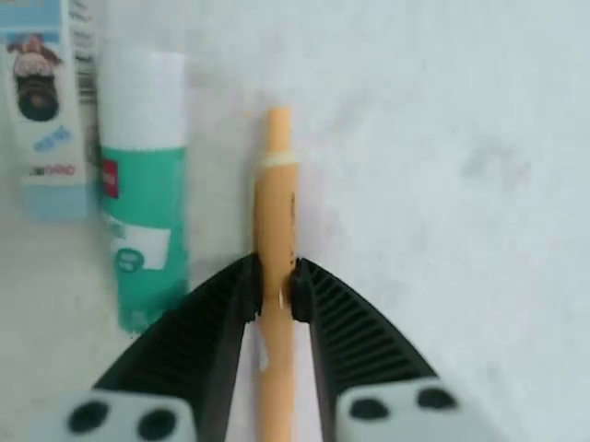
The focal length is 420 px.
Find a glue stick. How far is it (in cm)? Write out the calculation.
Position in the image: (143, 212)
Edges: (104, 185), (186, 183)
Size in pixels = √((186 − 104)² + (185 − 183)²) = 82 px
Actual size ≈ 2.1 cm
Distance = focal length × actual size / size in pixels = 420 × 2.1 / 82 = 10.8 cm
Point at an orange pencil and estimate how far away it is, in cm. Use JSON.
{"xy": [275, 184], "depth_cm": 12.3}
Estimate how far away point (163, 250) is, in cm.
11.5
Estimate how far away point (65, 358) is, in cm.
14.8
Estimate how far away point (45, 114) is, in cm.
10.7
